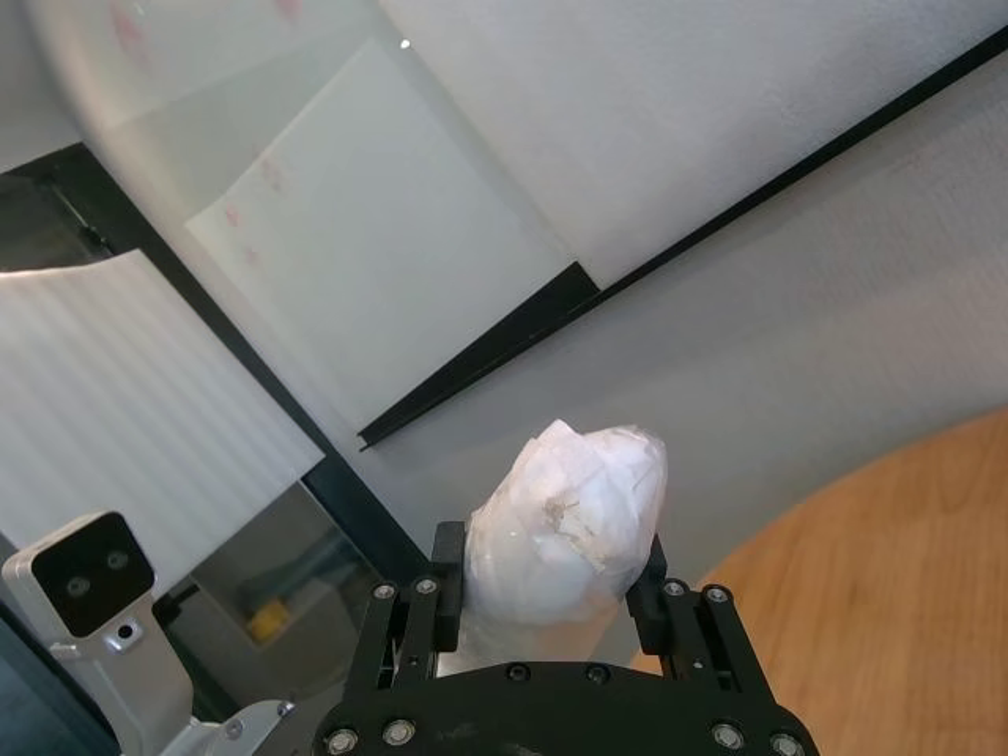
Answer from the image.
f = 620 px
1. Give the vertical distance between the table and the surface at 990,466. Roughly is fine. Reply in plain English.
It's 0 mm up.
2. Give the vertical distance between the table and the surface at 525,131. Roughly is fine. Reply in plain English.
It's 430 mm up.
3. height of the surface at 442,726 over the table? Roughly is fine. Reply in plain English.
It's 258 mm up.
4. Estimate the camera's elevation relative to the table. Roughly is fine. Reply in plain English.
The camera is at 303 mm.
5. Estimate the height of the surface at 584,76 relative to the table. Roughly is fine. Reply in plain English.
It's 419 mm up.
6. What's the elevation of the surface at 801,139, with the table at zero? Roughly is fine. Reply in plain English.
It's 266 mm up.
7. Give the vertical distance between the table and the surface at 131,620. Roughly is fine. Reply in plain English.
Its height is 296 mm.
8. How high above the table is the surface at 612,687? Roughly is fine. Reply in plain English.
It's 243 mm up.
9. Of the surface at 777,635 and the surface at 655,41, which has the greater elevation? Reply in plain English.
The surface at 655,41 is higher.
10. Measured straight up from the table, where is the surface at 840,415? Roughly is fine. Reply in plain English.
Its height is 16 mm.
